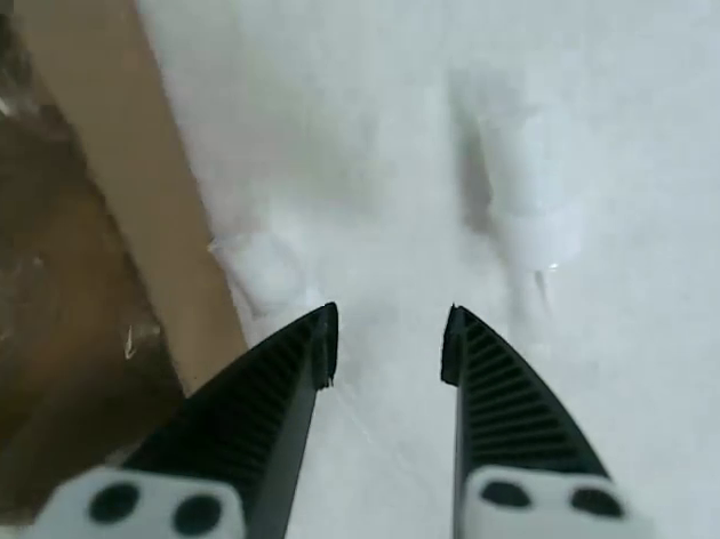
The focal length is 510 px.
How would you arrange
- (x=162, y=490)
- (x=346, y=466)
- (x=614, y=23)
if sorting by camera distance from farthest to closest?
(x=346, y=466) → (x=614, y=23) → (x=162, y=490)

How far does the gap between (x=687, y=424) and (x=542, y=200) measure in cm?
11.6

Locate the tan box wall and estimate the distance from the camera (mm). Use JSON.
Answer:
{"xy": [122, 167], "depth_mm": 159}

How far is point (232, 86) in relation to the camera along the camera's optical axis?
151mm

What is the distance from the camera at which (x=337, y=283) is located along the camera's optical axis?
177 mm

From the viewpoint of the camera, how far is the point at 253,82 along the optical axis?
15.1 cm

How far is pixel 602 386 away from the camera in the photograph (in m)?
0.189

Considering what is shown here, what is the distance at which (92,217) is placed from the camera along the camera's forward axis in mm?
166

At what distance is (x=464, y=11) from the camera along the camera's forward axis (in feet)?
0.453

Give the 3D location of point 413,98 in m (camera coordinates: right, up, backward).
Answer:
(0.015, 0.049, -0.149)

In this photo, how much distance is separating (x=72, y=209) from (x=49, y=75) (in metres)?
0.040

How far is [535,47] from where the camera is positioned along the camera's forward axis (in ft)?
0.465

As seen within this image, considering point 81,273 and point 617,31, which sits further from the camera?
point 81,273

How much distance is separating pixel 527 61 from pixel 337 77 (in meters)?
0.053

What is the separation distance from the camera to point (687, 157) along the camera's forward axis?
0.152 metres

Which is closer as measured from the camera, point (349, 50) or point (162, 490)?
point (162, 490)

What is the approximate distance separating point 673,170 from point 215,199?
0.464 feet

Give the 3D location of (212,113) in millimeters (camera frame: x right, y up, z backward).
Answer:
(-44, 47, -155)
